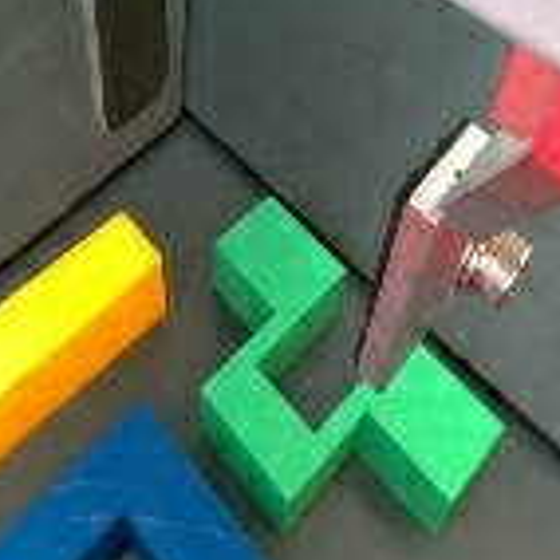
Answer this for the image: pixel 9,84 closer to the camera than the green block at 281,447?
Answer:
No
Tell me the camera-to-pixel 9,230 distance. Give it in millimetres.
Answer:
360
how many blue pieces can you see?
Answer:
just one
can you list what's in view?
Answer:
there's a green zigzag block, a yellow bar, part of a blue piece, grey surfaces, and some gripper parts with a metal screw.
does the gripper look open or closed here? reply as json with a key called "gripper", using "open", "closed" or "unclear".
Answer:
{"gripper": "unclear"}
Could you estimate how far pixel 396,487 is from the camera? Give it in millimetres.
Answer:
314
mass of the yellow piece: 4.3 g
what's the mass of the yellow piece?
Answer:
4.3 g
